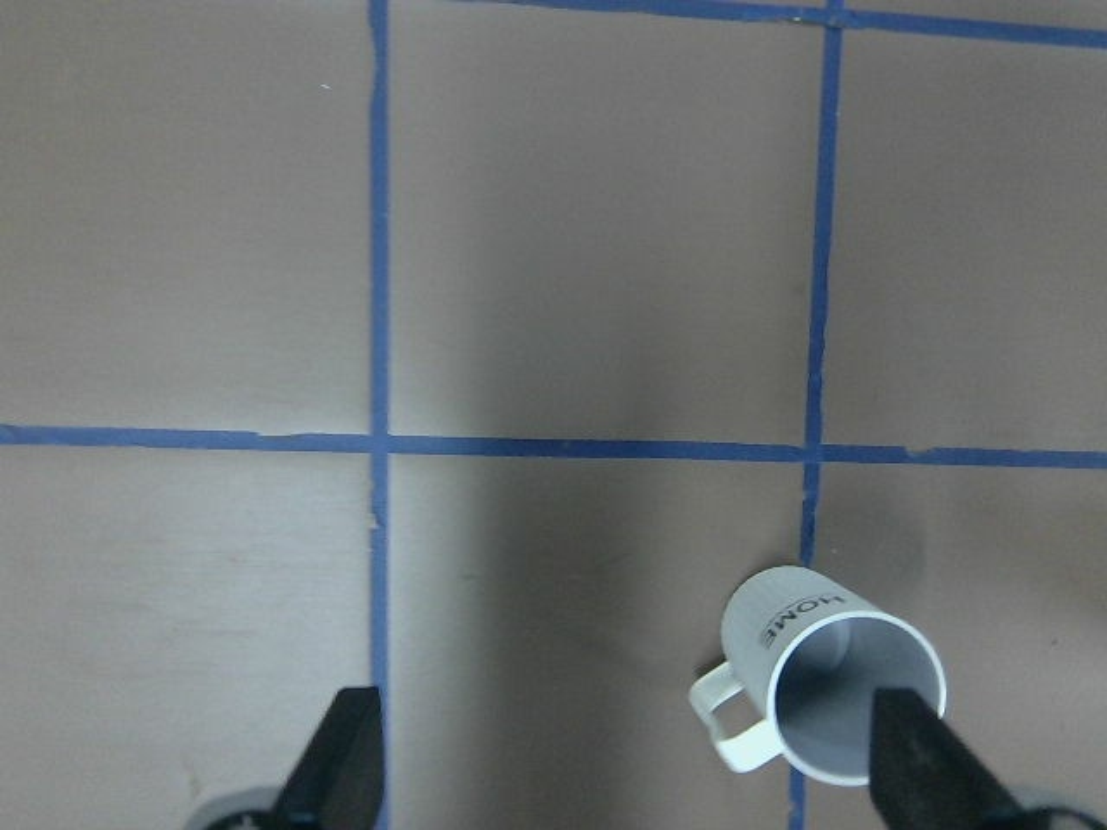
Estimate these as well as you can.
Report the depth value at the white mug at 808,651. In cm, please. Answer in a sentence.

From the lens, the white mug at 808,651 is about 46.5 centimeters away.

